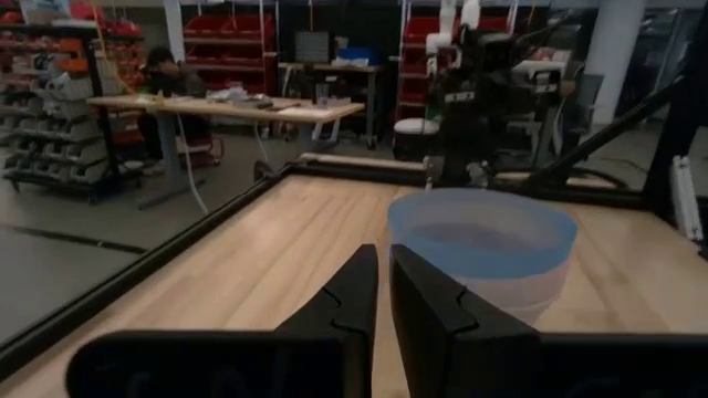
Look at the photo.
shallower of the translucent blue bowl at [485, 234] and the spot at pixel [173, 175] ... The translucent blue bowl at [485, 234].
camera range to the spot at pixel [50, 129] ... 249 centimetres.
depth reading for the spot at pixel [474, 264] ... 27 centimetres.
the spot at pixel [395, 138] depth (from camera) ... 273 centimetres.
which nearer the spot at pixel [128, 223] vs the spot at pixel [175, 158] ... The spot at pixel [128, 223].
